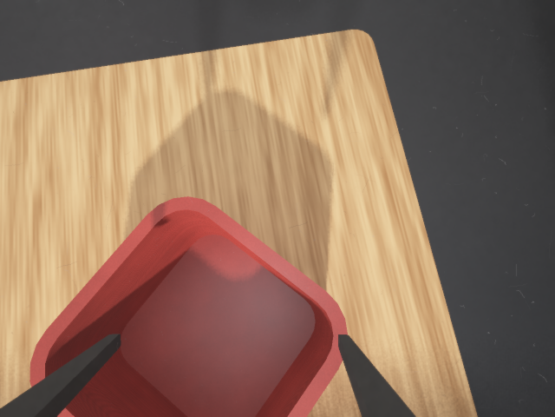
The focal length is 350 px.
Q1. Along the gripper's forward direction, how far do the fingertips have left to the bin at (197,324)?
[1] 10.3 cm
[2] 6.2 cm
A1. [1]

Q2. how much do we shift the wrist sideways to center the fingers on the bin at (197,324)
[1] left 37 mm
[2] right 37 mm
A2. [1]

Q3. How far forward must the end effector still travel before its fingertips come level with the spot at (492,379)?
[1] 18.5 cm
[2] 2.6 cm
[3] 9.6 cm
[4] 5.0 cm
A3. [3]

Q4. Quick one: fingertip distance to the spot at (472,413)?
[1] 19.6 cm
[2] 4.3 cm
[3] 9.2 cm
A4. [1]

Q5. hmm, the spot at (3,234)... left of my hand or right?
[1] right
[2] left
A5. [2]

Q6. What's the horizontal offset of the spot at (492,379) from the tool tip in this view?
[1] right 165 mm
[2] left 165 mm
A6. [1]

